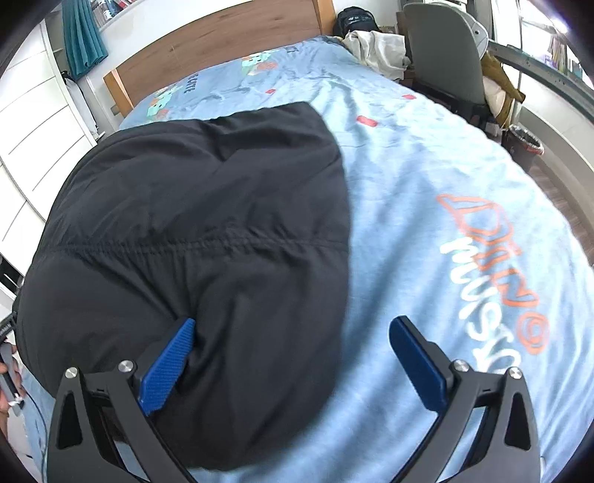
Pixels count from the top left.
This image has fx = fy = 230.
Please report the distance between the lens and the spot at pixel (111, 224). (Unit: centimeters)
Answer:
~12.5 cm.
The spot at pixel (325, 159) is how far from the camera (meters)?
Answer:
~0.182 m.
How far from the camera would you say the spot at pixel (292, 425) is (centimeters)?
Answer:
~10.8 cm.
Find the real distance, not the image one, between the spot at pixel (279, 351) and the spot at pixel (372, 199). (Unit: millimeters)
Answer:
~187 mm.
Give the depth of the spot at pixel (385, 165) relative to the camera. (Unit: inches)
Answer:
~10.5 in.
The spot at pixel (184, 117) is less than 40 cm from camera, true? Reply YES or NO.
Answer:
NO.
